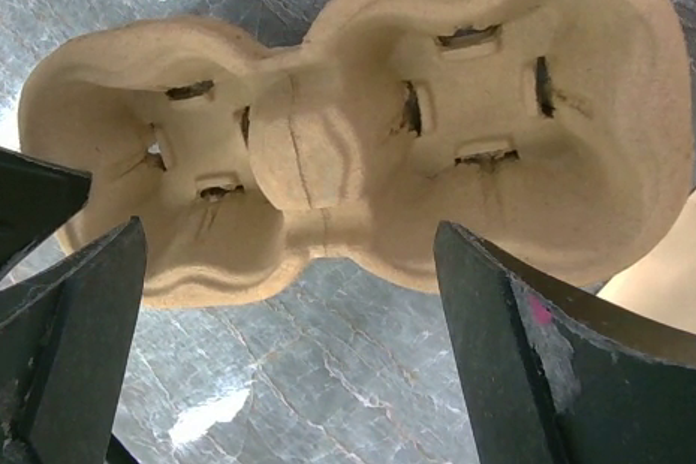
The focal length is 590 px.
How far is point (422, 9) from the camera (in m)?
0.17
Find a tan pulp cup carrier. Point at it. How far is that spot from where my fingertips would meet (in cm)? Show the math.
Where the fingertips would meet: pixel (289, 238), depth ≈ 14.9 cm
Tan pulp cup carrier: pixel (494, 84), depth ≈ 19.9 cm
Forward = object depth - fingertip depth = 19.9 - 14.9 = 5.0 cm
Right of the fingertips ≈ 7.0 cm
Down from the fingertips ≈ -4.5 cm
Distance = √(forward² + right² + down²) = √(5.0² + 7.0² + (-4.5)²) = 9.7 cm
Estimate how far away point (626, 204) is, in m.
0.17
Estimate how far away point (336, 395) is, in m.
0.30
